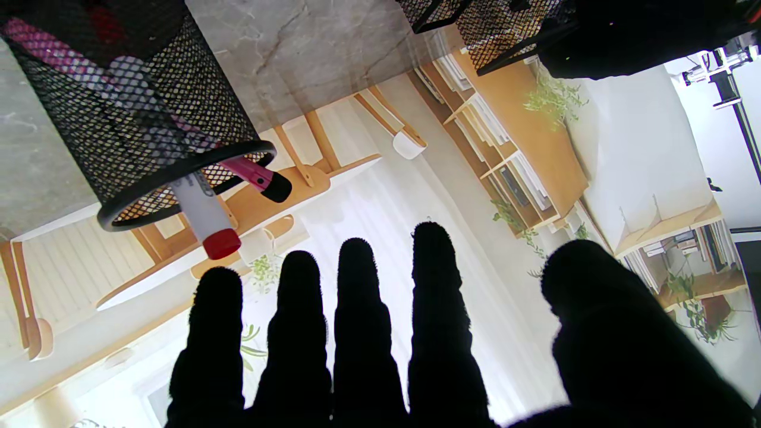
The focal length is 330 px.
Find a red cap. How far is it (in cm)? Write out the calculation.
Position in the image: (223, 241)
Edge pixels: (206, 251), (237, 236)
Size in the image = sqrt((237 - 206)^2 + (251 - 236)^2) = 34 px
Actual size ≈ 1.3 cm
Depth = focal length * actual size / size in the image = 330 * 1.3 / 34 = 12.6 cm
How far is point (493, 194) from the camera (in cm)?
53.7
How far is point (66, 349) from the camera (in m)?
0.377
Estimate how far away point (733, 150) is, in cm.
187.3
